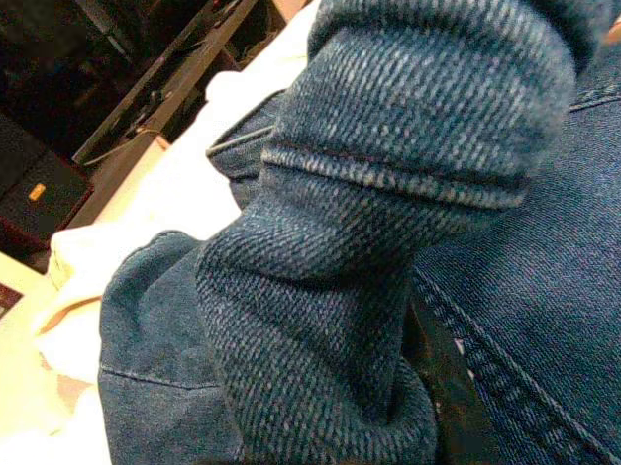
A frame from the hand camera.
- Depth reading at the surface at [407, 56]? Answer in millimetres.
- 53 millimeters, roughly.
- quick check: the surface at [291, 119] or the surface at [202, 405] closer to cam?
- The surface at [291, 119], it seems.
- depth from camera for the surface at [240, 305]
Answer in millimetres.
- About 60 millimeters.
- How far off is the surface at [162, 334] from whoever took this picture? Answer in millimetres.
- Approximately 129 millimeters.
